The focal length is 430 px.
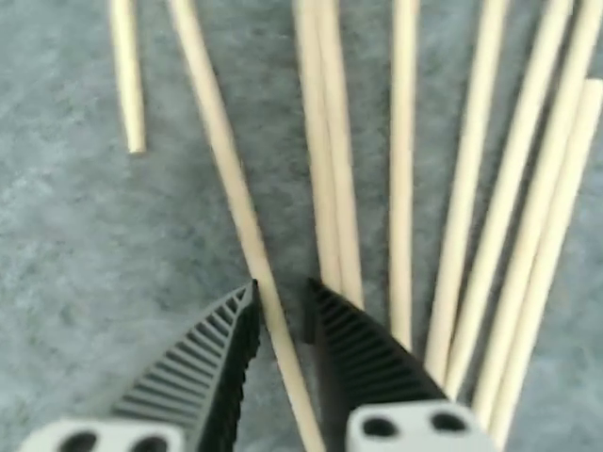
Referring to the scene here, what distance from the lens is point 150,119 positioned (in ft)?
0.381

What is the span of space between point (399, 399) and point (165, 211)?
0.078m

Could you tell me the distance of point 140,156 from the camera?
118 millimetres

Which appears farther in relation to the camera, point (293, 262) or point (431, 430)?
point (293, 262)

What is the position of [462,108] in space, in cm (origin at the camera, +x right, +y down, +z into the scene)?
(4.7, -3.1, 12.0)

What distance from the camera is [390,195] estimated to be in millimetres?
124

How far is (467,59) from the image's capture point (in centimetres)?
11.6

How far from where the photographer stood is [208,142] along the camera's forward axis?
0.118 meters

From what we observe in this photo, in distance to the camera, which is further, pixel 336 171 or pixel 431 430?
pixel 336 171

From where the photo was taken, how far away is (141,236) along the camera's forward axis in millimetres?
124

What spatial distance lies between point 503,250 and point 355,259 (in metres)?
0.045

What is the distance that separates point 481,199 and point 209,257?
8.2 cm

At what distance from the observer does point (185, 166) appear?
0.119 m

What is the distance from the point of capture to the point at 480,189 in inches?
4.93

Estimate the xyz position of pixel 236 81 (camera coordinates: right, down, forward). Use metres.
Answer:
(-0.015, -0.039, 0.118)

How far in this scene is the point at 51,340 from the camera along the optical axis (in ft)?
0.430

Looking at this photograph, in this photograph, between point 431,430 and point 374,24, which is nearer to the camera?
point 431,430

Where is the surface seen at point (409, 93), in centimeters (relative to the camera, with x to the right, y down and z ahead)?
(3.2, -3.5, 11.6)

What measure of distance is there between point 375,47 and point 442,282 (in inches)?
2.77

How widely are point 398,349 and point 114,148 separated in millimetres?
91

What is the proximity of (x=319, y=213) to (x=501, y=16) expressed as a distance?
0.228ft
